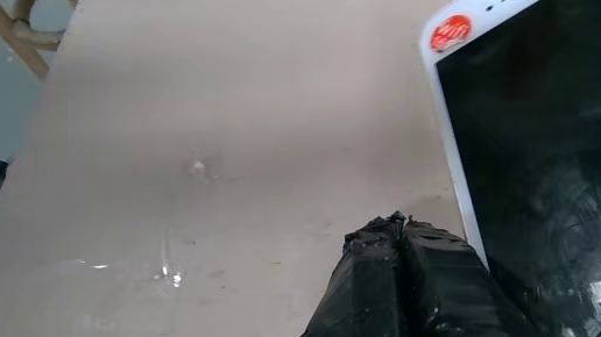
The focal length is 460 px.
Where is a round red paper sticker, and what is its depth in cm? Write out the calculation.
Position in the image: (454, 29)
Edge pixels: (430, 42), (469, 22)
Apparent span = √((469 - 430)² + (42 - 22)²) = 44 px
Real span ≈ 1.1 cm
Depth = focal length · real span / apparent span = 460 · 1.1 / 44 = 11.5 cm
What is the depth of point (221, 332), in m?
0.107
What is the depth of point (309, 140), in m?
0.124
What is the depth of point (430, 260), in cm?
7.4
